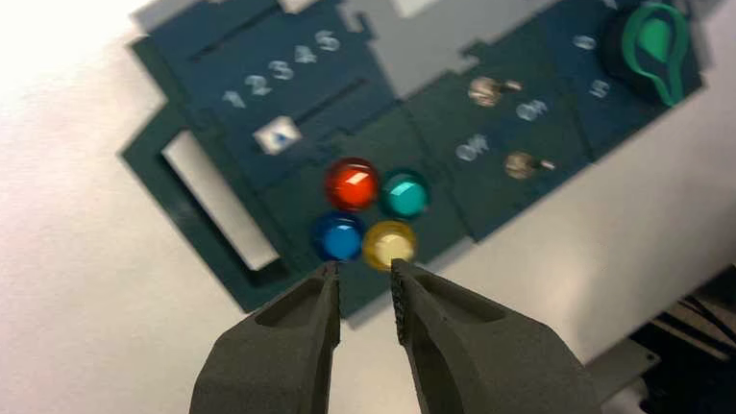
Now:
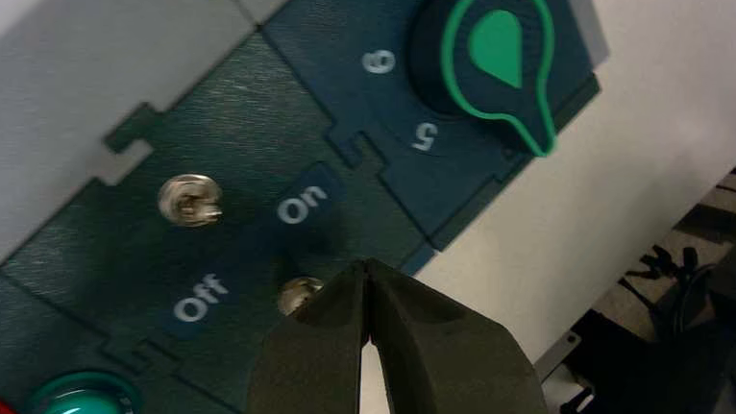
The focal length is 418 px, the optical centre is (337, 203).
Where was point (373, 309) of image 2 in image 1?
on the gripper
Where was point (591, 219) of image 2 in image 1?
[680, 219]
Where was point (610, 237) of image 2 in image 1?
[696, 240]
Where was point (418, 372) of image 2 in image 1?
on the gripper
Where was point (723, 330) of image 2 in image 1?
out of view
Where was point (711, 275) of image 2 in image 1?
out of view
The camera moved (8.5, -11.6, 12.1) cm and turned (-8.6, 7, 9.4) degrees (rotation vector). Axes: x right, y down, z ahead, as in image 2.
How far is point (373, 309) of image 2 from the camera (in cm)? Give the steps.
Same point in image 1: it moves with the camera, so can't triangulate
Depth: about 12.4 cm
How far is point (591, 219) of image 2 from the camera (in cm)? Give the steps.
Same point in image 1: (680, 219)
Lens distortion: small
With the camera's turn undone = (680, 219) rotated by (8.6, -7, -9.4) degrees = (600, 109)
Shift in y = 109 - 219 = -110 px
Pixels from centre = 109 - 203 = -94 px
Depth = (focal length * move down - pixels from centre * move ahead) / shift = (418 * (-11.6) - (-94) * 12.1) / (-110) = (-4848.8 - (-1137.4)) / (-110) = -3711.4 / (-110) = 33.7 cm
